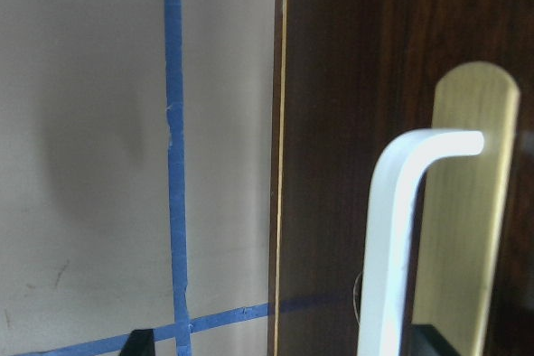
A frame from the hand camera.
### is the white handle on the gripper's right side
yes

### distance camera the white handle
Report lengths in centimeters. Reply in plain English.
The distance from the camera to the white handle comes out to 12.1 centimeters.

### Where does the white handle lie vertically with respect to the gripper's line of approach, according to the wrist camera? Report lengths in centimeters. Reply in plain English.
Relative to where the jaws point in the wrist view, the white handle is 6.7 centimeters up.

